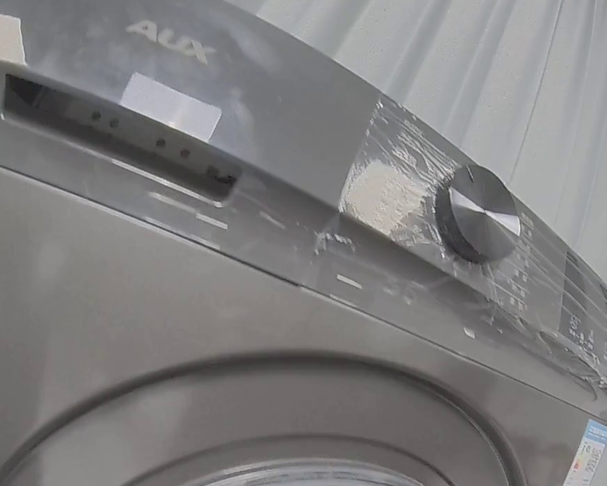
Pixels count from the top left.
**how far is it the spot at (524,213) to the spot at (589,132)
I need it in cm. Just the number.**
127.3

**Determine whether the spot at (399,132) is positioned at a distance of less than 43cm from the camera.**
yes

**In this picture, how far from the camera is the spot at (524,213)? I need it in cm. Just the number.**
23.4

**What is the distance between the spot at (257,199) and the spot at (399,132), measured point to point? I need it in cm. Just the number.**
9.1

**How far is the spot at (178,36) from where the picture was taken? I need it in cm. Just the number.**
17.1

**Work out how far the spot at (589,132) is from the camera's viewpoint. I need it in cm. Just the number.**
108.6

